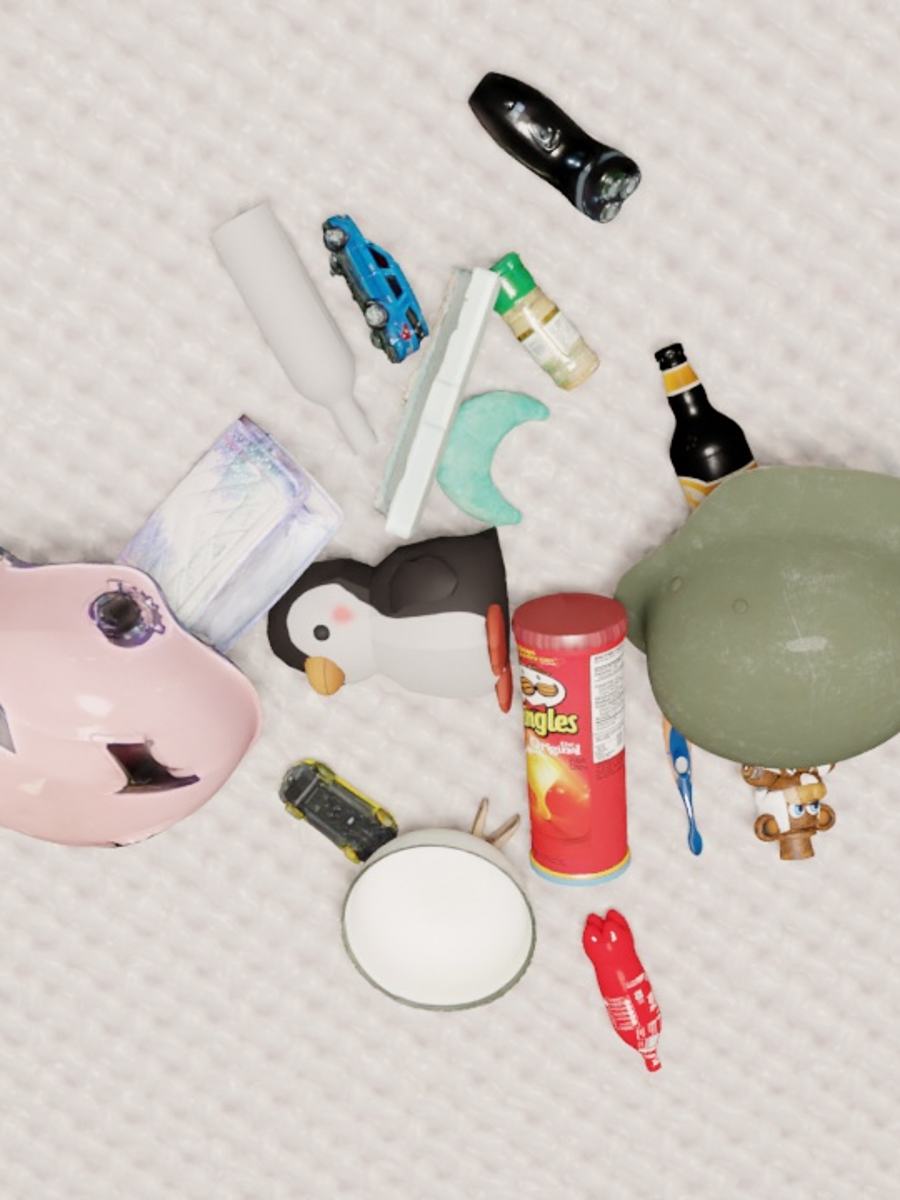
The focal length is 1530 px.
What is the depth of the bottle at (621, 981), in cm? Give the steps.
Edge pixels: (598, 914), (656, 1071)
Real size across the line of sight ≈ 13.8 cm
Size in the image = √((656 − 598)² + (1071 − 914)²) = 167 px
Depth = focal length × real size ÷ size in the image = 1530 × 13.8 ÷ 167 = 126.4 cm
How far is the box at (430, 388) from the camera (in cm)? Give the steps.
Edge pixels: (480, 268), (388, 534)
Real size across the line of sight ≈ 20.7 cm
Size in the image = √((480 − 388)² + (534 − 268)²) = 281 px
Depth = focal length × real size ÷ size in the image = 1530 × 20.7 ÷ 281 = 112.7 cm
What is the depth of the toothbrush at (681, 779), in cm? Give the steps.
Edge pixels: (667, 719), (695, 854)
Real size across the line of sight ≈ 11.2 cm
Size in the image = √((695 − 667)² + (854 − 719)²) = 138 px
Depth = focal length × real size ÷ size in the image = 1530 × 11.2 ÷ 138 = 124.2 cm
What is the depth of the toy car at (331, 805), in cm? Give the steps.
Edge pixels: (286, 771), (383, 846)
Real size across the line of sight ≈ 9.9 cm
Size in the image = √((383 − 286)² + (846 − 771)²) = 123 px
Depth = focal length × real size ÷ size in the image = 1530 × 9.9 ÷ 123 = 123.1 cm
